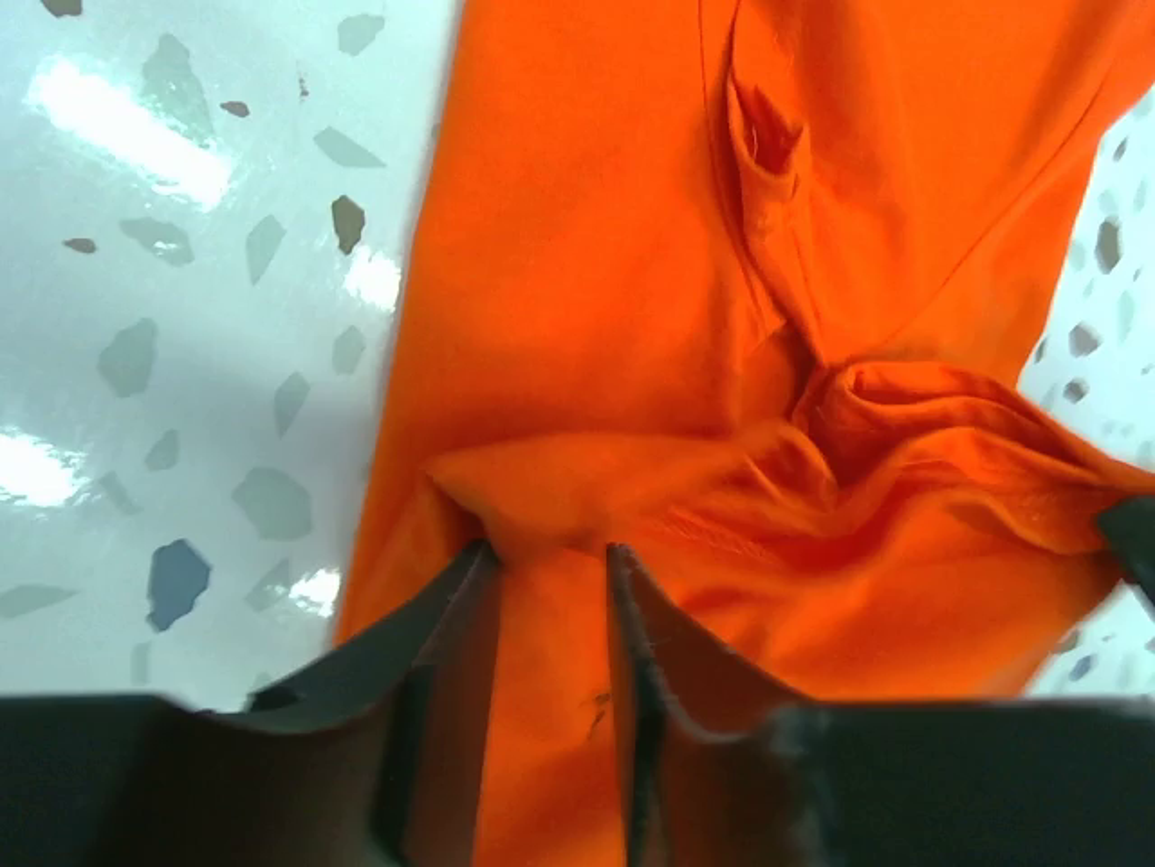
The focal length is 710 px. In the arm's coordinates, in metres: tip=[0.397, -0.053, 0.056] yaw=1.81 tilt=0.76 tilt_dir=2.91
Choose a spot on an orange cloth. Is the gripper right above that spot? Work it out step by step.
Orange cloth: pixel (740, 248)
Going straight down, the gripper lands at: (526, 534)
Gap right in the image ~ 0.067 m
Gap up in the image ~ 0.067 m
Image right, in the arm's axes = (cos(yaw), sin(yaw)) = (cos(1.81), sin(1.81)) = (-0.237, 0.972)
Image up, in the arm's axes = (-sin(yaw), cos(yaw)) = (-0.972, -0.237)
Move = gap right * image right + gap up * image up = 0.067 * (-0.237, 0.972) + 0.067 * (-0.972, -0.237) = (-0.081, 0.049) m
Goal = tip + move = (0.397, -0.053) + (-0.081, 0.049) = (0.316, -0.004) m
Length of the move = sqrt((-0.081)**2 + 0.049**2) = 0.095 m
Lined up (within 0.02 m)? 0.095 >= 0.02, so no
